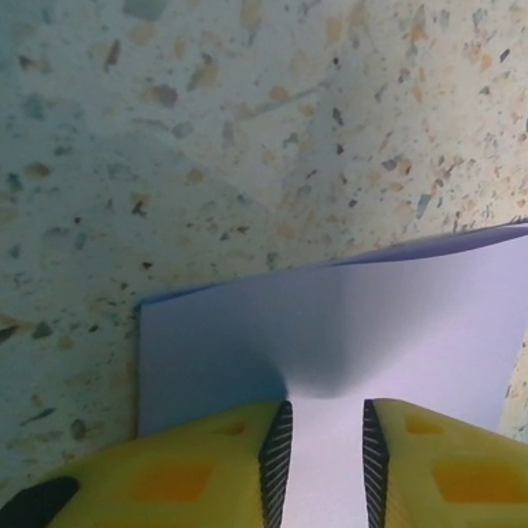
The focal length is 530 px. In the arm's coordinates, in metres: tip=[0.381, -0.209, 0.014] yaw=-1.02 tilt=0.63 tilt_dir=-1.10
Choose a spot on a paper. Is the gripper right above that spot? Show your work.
Paper: pixel (417, 323)
Going straight down, the gripper lands at: (308, 407)
Gap right in the picture ≈ 0.026 m
Gap up in the picture ≈ 0.008 m
Picture right, in the arm's axes = (cos(yaw), sin(yaw)) = (cos(-1.02), sin(-1.02)) = (0.523, -0.852)
Picture up, in the arm's axes = (-sin(yaw), cos(yaw)) = (0.852, 0.523)
Move = gap right · picture right + gap up · picture up = 0.026 · (0.523, -0.852) + 0.008 · (0.852, 0.523) = (0.020, -0.018) m
New position = tip + move = (0.381, -0.209) + (0.020, -0.018) = (0.401, -0.227) m
Distance to move = √(0.020² + (-0.018)²) = 0.027 m
Lined up (within 0.02 m)? 0.027 ≥ 0.02, so no
